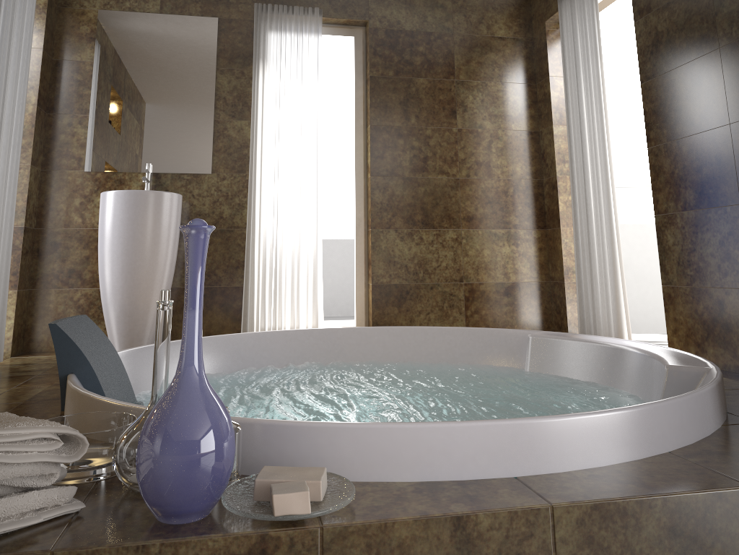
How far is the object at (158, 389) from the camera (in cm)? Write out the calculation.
Opposite edges: (172, 300), (121, 481)
Physical span ≈ 31.0 cm
Span in pixels = √((172 − 121)² + (481 − 300)²) = 188 px
Focal length ≈ 620 px
Depth = focal length × physical span ÷ span in pixels = 620 × 31.0 ÷ 188 = 102.2 cm
